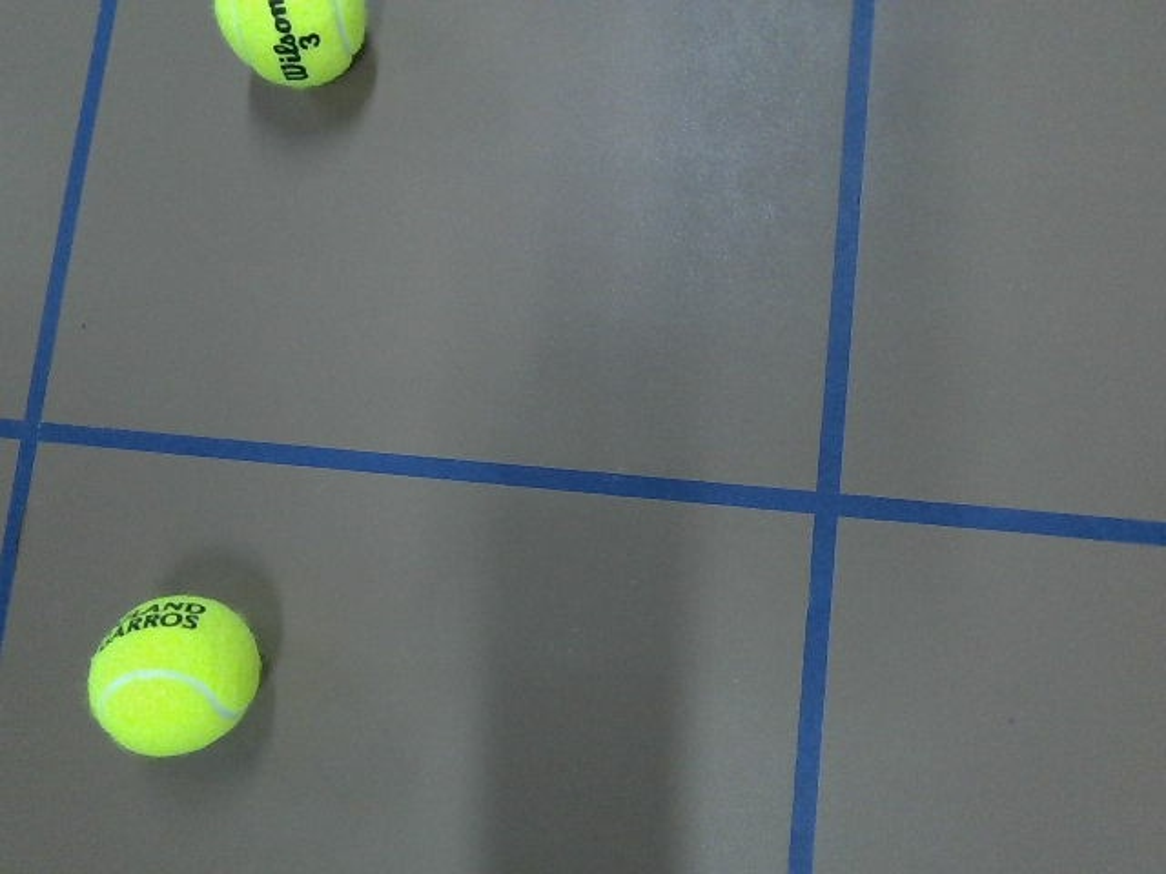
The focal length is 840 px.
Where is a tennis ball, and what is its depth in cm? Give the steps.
Location: (175, 665)
Endpoints: (119, 621), (229, 730)
Size in pixels = √((229 - 119)² + (730 - 621)²) = 155 px
Actual size ≈ 6.6 cm
Depth = focal length · actual size / size in pixels = 840 · 6.6 / 155 = 35.8 cm
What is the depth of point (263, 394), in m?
0.42
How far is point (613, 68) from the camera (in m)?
0.41
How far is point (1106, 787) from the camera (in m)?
0.35
